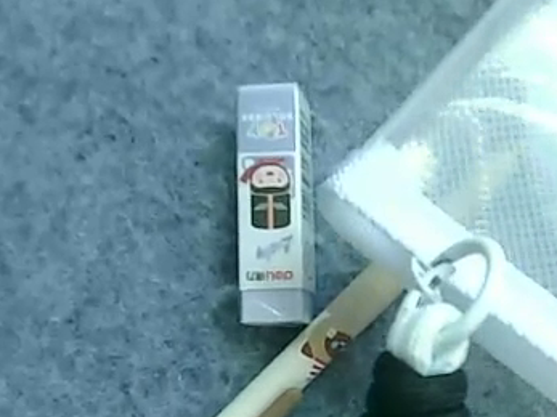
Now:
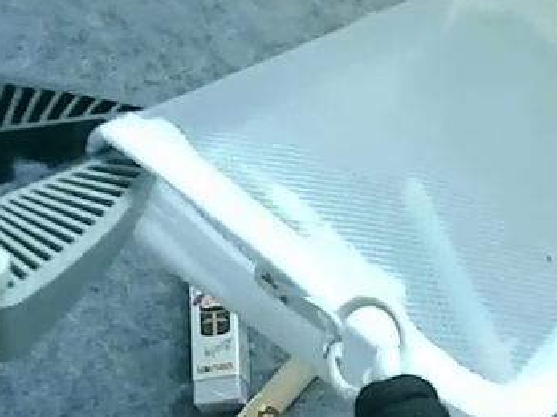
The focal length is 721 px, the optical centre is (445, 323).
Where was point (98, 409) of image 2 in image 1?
[120, 307]
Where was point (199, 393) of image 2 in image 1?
[248, 309]
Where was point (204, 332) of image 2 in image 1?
[256, 223]
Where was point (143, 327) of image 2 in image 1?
[176, 199]
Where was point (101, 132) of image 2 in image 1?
moved
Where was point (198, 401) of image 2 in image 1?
[246, 319]
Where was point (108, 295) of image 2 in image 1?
[130, 148]
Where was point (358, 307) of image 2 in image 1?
moved
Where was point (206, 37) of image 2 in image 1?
out of view
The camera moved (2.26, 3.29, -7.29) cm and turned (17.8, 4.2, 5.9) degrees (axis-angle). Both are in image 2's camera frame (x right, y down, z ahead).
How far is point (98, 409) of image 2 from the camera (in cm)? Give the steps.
In image 1: (120, 307)
Lens distortion: small
Corrected for the turn = (120, 307) rotated by (-17.8, -4.2, -5.9) degrees = (47, 581)
Disparity in y = 581 − 409 = 172 px
Pixels from centre = 581 − 323 = 258 px
Depth = (focal length × move down − pixels from centre × move ahead) ÷ disparity = (721 × 3.29 − 258 × (-7.29)) ÷ 172 = (2372.09 − (-1880.82)) ÷ 172 = 4252.91 ÷ 172 = 24.7 cm
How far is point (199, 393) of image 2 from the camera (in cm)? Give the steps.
In image 1: (248, 309)
Lens distortion: small
Corrected for the turn = (248, 309) rotated by (-17.8, -4.2, -5.9) degrees = (190, 567)
Disparity in y = 567 − 393 = 174 px
Pixels from centre = 567 − 323 = 244 px
Depth = (focal length × move down − pixels from centre × move ahead) ÷ disparity = (721 × 3.29 − 244 × (-7.29)) ÷ 174 = (2372.09 − (-1778.76)) ÷ 174 = 4150.85 ÷ 174 = 23.9 cm
